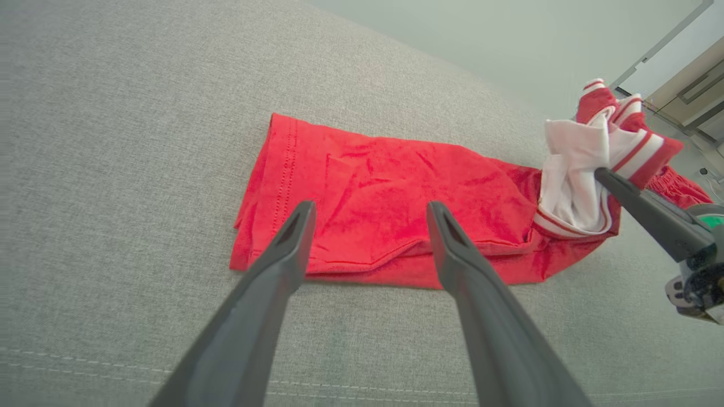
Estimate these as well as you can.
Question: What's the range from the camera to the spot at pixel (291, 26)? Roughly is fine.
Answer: The camera depth at the spot at pixel (291, 26) is 31 centimeters.

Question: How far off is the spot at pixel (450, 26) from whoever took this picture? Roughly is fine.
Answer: Seen from the camera, the spot at pixel (450, 26) lies at a depth of 65 centimeters.

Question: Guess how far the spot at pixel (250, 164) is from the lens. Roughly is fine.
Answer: The spot at pixel (250, 164) sits 20 centimeters from the camera.

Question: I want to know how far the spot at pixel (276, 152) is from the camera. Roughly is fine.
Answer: Judging by eye, the spot at pixel (276, 152) is 18 centimeters from the camera.

